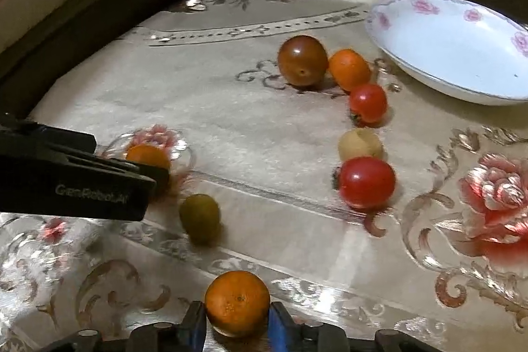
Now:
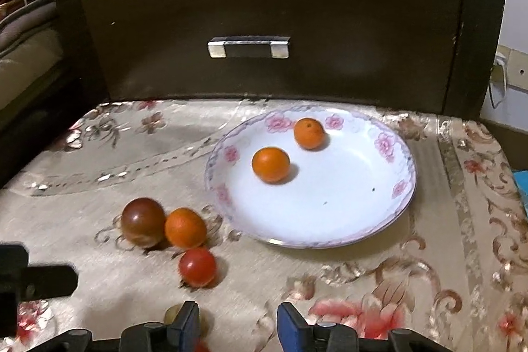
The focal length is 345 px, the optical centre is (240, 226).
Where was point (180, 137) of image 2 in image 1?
[320, 6]
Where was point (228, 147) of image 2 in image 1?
[380, 13]
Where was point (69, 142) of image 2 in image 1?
[190, 5]
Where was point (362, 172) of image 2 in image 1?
[503, 60]
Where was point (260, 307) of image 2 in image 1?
[432, 149]
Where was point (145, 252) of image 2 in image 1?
[300, 92]
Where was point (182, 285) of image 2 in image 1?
[351, 118]
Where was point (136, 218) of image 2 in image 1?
[298, 51]
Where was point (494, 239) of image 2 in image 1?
out of view
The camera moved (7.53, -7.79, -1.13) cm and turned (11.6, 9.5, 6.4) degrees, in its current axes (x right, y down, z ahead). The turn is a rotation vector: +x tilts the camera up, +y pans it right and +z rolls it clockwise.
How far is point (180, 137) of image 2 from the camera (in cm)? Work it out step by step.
Match in image 1: (320, 6)
Lens distortion: too large to triangulate
Depth ~ 39.0 cm
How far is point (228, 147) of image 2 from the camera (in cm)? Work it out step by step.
Match in image 1: (380, 13)
Lens distortion: too large to triangulate
Depth ~ 32.2 cm
